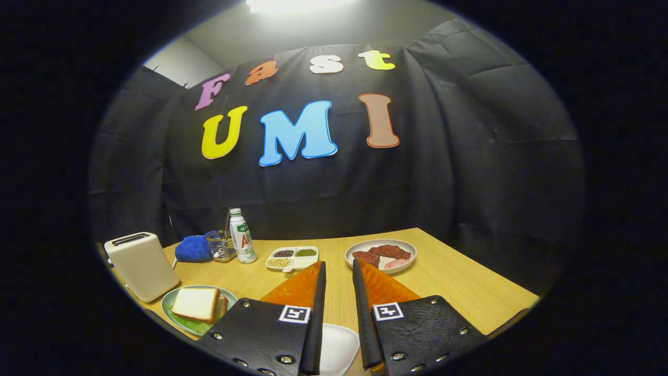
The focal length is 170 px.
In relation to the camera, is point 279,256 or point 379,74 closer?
point 279,256

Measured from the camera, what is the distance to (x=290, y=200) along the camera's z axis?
690mm

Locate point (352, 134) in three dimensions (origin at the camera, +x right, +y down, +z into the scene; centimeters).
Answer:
(5.2, -28.8, 67.1)

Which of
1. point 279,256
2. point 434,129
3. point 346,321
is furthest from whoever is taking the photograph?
point 434,129

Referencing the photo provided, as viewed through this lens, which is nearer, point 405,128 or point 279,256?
point 279,256

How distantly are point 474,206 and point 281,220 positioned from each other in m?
0.82

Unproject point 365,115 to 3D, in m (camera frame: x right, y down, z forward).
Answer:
(0.114, -0.400, 0.667)

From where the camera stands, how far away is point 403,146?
67.8cm

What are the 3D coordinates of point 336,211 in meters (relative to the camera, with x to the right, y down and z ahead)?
(-0.013, 0.077, 0.696)

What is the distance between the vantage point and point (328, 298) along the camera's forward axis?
29.1 centimetres

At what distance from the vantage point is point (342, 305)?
26.6cm

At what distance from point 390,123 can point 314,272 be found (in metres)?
0.74

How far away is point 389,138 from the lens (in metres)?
0.67

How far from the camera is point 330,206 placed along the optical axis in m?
0.69

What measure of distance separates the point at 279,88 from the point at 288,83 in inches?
2.21

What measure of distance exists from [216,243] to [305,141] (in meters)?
0.58

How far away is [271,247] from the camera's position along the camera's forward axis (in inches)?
23.86

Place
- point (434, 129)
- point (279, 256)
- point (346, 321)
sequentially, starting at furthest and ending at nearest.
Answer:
1. point (434, 129)
2. point (279, 256)
3. point (346, 321)

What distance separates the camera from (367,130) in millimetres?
671

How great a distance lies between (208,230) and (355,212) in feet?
2.58

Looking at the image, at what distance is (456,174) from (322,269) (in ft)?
2.46

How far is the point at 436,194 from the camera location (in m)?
0.66

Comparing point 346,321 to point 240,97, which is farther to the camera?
point 240,97
